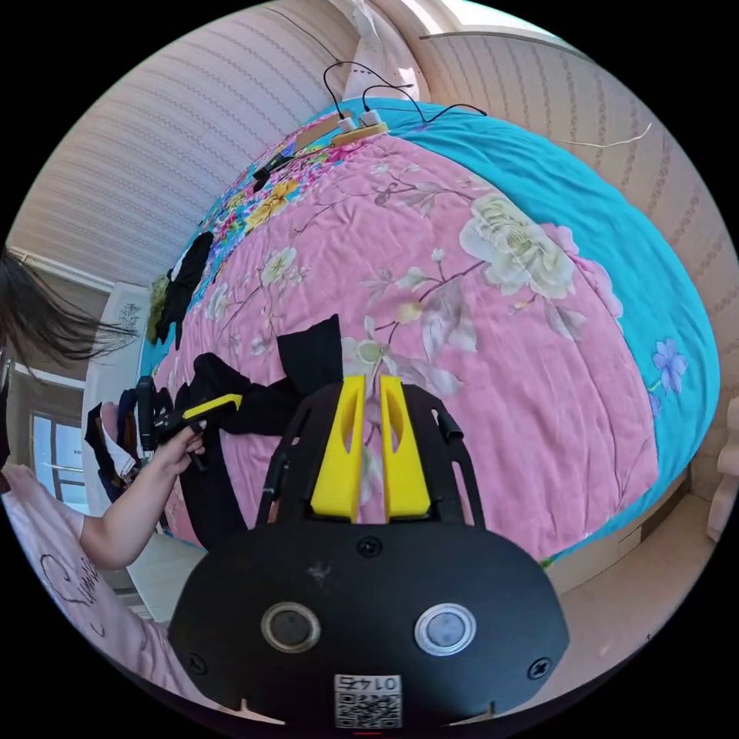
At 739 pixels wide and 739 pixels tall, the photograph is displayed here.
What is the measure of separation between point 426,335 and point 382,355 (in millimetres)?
70

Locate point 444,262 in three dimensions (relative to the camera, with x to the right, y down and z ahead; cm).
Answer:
(11.7, -18.0, 30.2)

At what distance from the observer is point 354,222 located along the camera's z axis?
0.40 metres

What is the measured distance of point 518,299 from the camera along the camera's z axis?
243mm

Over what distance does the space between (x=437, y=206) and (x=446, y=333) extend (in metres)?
0.27

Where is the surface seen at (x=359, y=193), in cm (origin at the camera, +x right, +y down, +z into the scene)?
(-2.6, -43.9, 41.0)

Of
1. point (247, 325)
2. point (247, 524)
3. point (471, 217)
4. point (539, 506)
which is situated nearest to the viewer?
point (539, 506)

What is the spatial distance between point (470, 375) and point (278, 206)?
838mm

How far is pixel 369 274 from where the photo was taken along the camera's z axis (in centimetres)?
36.3

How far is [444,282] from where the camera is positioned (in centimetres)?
29.6

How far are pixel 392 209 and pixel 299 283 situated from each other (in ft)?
0.83

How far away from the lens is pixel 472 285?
0.28 metres

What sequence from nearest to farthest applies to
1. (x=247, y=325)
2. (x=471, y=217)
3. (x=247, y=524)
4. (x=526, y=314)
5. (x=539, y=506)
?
(x=539, y=506) < (x=526, y=314) < (x=471, y=217) < (x=247, y=524) < (x=247, y=325)

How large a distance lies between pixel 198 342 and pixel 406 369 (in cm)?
77.6

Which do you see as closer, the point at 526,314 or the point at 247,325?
the point at 526,314

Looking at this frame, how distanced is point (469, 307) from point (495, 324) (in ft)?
0.14

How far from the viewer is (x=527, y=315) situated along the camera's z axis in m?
0.23

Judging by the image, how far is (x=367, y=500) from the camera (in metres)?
0.28

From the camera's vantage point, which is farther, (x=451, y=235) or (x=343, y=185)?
(x=343, y=185)

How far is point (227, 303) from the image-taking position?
0.57 metres

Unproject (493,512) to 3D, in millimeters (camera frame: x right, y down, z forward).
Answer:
(151, 167, 209)

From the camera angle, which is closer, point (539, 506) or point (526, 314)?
point (539, 506)

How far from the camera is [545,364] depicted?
21.7 cm
